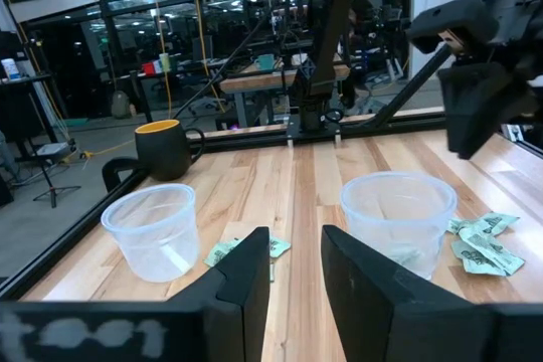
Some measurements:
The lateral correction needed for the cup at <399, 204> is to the right.
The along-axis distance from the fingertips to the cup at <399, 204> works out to 8.1 inches.
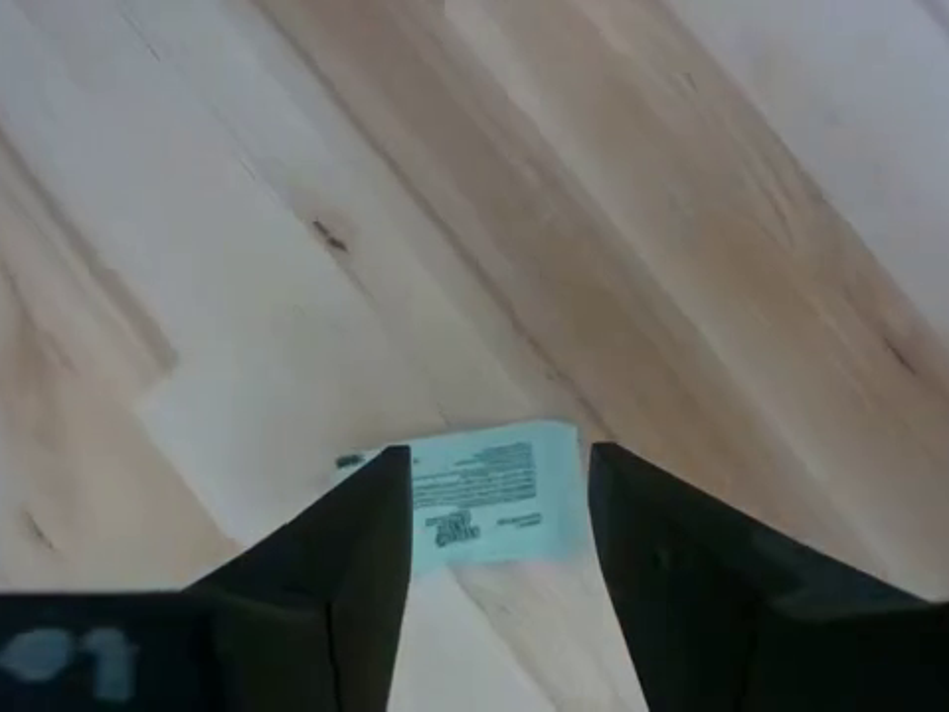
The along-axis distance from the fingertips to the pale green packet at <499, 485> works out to 1.9 inches.
